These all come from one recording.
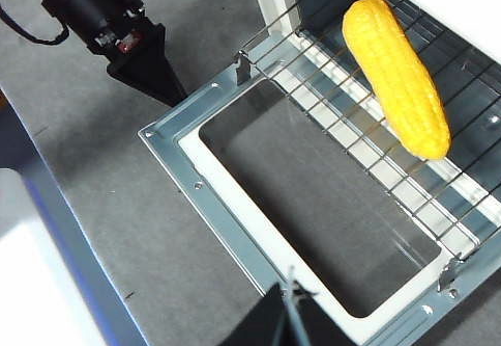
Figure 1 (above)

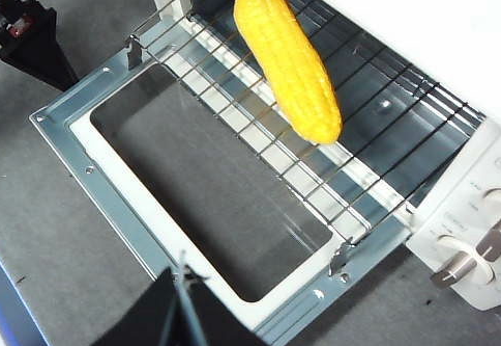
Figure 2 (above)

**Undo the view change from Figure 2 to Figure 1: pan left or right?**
Right

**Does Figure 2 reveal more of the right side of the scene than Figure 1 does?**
Yes

